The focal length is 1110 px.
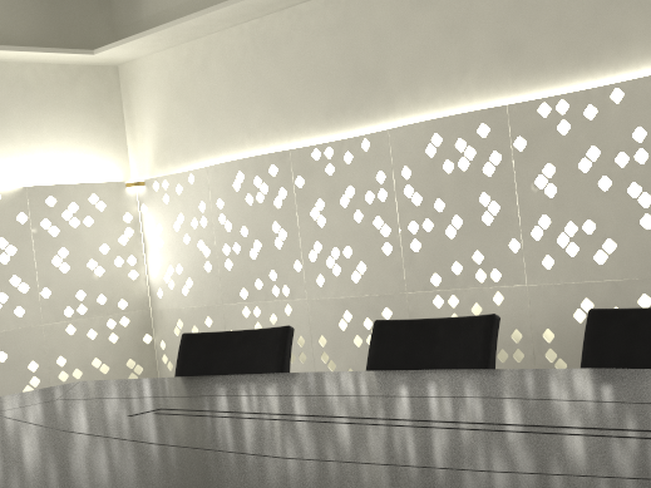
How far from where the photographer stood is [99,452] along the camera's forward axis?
80.4 inches

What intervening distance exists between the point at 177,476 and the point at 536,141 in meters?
2.47

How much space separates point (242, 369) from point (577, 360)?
1.20 meters

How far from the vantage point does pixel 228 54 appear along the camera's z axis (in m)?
5.19

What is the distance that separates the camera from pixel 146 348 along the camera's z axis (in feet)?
18.6

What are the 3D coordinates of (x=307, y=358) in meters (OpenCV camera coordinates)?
(-0.08, 0.50, 4.86)

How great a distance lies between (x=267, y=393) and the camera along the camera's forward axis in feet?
8.50

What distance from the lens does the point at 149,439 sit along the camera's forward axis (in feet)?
6.95

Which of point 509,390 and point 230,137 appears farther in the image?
point 230,137

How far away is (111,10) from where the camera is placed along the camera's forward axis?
586 centimetres

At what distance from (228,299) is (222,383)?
234 cm

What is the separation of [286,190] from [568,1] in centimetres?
158

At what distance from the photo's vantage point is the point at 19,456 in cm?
211

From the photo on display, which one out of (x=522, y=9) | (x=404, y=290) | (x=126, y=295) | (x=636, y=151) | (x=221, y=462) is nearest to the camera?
(x=221, y=462)

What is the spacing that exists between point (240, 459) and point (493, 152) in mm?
2434

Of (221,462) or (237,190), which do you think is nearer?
(221,462)

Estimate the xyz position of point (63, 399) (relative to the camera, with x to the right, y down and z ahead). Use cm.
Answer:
(-69, 41, 297)

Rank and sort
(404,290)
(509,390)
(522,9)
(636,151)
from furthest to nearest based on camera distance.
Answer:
(404,290) → (522,9) → (636,151) → (509,390)

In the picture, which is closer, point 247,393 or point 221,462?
point 221,462

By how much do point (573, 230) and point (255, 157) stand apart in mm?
1651

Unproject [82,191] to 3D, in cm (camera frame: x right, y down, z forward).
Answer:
(-117, -25, 548)

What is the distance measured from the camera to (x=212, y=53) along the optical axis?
208 inches

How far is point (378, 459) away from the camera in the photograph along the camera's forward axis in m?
1.65
